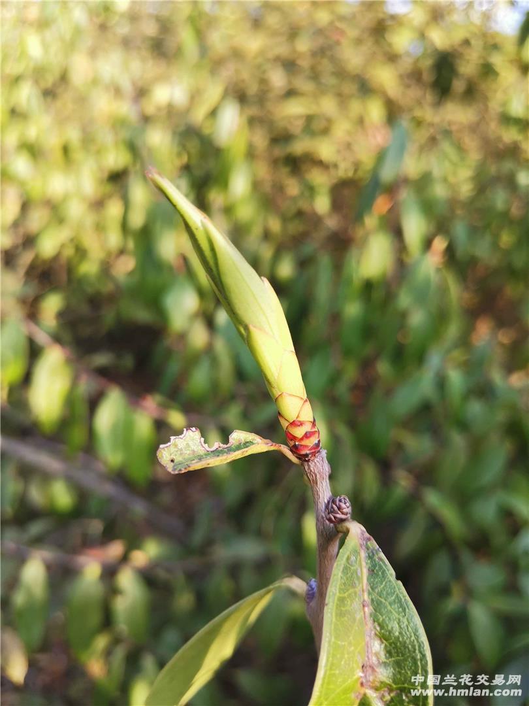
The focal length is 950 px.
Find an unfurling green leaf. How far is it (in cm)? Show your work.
Location: (252, 318)
Edges: (150, 167), (317, 449)
Size in the image = √((317 - 150)² + (449 - 167)²) = 328 px
Actual size ≈ 5.9 cm
Depth = focal length · actual size / size in the image = 950 · 5.9 / 328 = 17.1 cm
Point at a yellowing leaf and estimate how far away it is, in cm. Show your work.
Location: (213, 455)
Edges: (157, 455), (285, 446)
Size in the image = √((285 - 157)² + (455 - 446)²) = 128 px
Actual size ≈ 2.4 cm
Depth = focal length · actual size / size in the image = 950 · 2.4 / 128 = 17.8 cm
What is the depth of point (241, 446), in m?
0.18
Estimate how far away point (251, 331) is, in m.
0.17
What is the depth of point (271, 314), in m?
0.17
